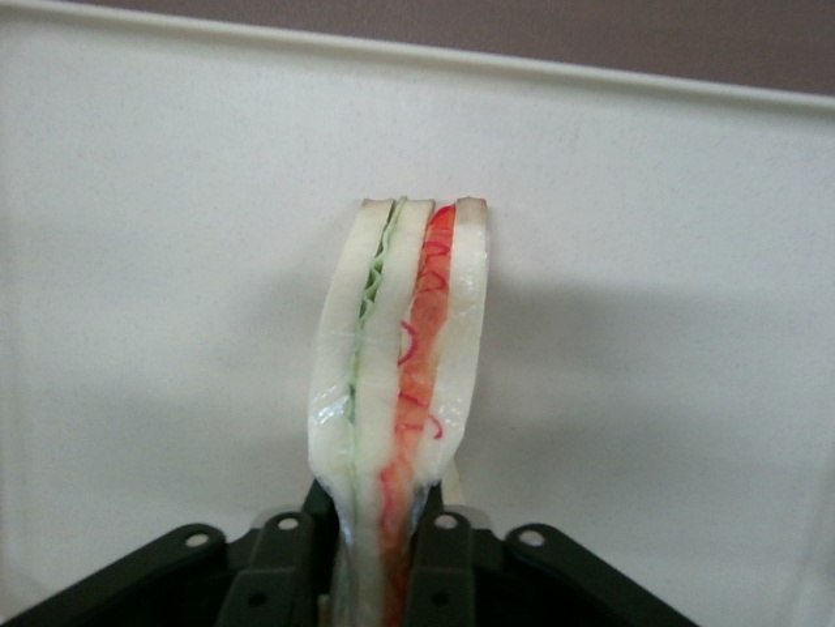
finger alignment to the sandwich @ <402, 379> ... 0.7 centimetres right, 4.0 centimetres up
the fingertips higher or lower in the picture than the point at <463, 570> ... higher
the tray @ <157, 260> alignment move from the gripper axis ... 9.2 centimetres left, 6.9 centimetres up
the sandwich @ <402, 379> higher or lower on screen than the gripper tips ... higher
